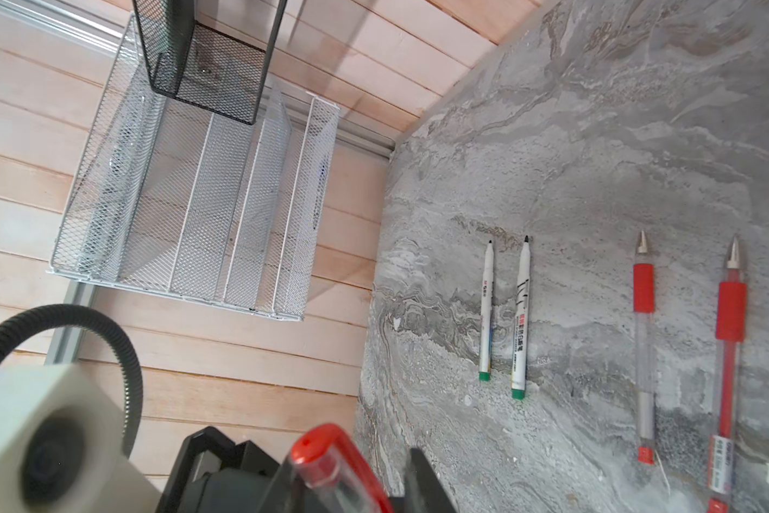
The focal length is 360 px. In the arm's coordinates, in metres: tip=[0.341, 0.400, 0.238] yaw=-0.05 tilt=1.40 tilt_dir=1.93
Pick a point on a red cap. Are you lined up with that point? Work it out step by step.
Red cap: at (716, 508)
Where the gripper would land, going straight down: (348, 469)
Gap right in the image ~ -0.026 m, ignoring height (the point only appears right of the landing spot because of the viewpoint)
Gap up in the image ~ 0.002 m
Image right, in the arm's axes = (cos(yaw), sin(yaw)) = (cos(-0.05), sin(-0.05)) = (0.999, -0.050)
Image up, in the arm's axes = (-sin(yaw), cos(yaw)) = (0.050, 0.999)
Move = gap right * image right + gap up * image up = -0.026 * (0.999, -0.050) + 0.002 * (0.050, 0.999) = (-0.026, 0.003) m
Goal = tip + move = (0.341, 0.400) + (-0.026, 0.003) = (0.315, 0.403) m
Length of the move = sqrt((-0.026)**2 + 0.003**2) = 0.026 m
Lined up (within 0.02 m)? 0.026 >= 0.02, so no
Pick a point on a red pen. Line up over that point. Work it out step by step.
Red pen: at (730, 332)
Where the gripper would land, going straight down: (348, 469)
Gap right in the image ~ 0.021 m
Gap up in the image ~ 0.070 m
Image right, in the arm's axes = (cos(yaw), sin(yaw)) = (cos(-0.05), sin(-0.05)) = (0.999, -0.050)
Image up, in the arm's axes = (-sin(yaw), cos(yaw)) = (0.050, 0.999)
Move = gap right * image right + gap up * image up = 0.021 * (0.999, -0.050) + 0.070 * (0.050, 0.999) = (0.024, 0.069) m
Goal = tip + move = (0.341, 0.400) + (0.024, 0.069) = (0.365, 0.469) m
Length of the move = sqrt(0.024**2 + 0.069**2) = 0.073 m
Lined up already (within 0.02 m)? 0.073 >= 0.02, so no
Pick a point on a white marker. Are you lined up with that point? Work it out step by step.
White marker: at (524, 257)
Where the gripper would land, going straight down: (348, 469)
Gap right in the image ~ -0.074 m, ignoring height (the point only appears right of the landing spot because of the viewpoint)
Gap up in the image ~ 0.187 m
Image right, in the arm's axes = (cos(yaw), sin(yaw)) = (cos(-0.05), sin(-0.05)) = (0.999, -0.050)
Image up, in the arm's axes = (-sin(yaw), cos(yaw)) = (0.050, 0.999)
Move = gap right * image right + gap up * image up = -0.074 * (0.999, -0.050) + 0.187 * (0.050, 0.999) = (-0.065, 0.191) m
Goal = tip + move = (0.341, 0.400) + (-0.065, 0.191) = (0.276, 0.591) m
Length of the move = sqrt((-0.065)**2 + 0.191**2) = 0.202 m
Lined up (within 0.02 m)? 0.202 >= 0.02, so no
